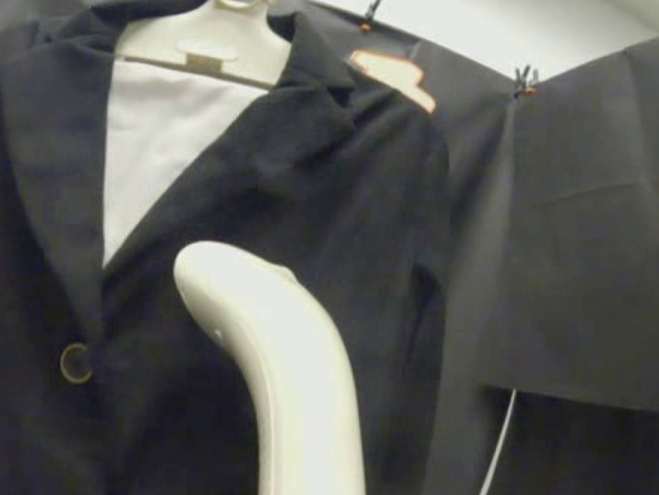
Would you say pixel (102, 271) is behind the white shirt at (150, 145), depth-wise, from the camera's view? No.
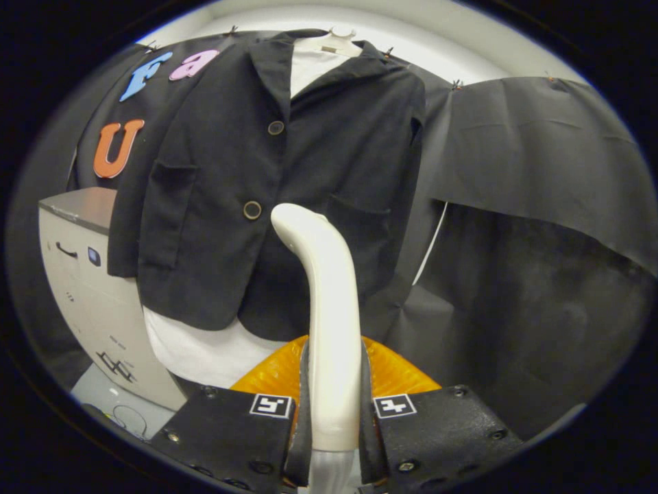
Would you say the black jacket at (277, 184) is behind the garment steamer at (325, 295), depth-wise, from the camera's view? Yes.
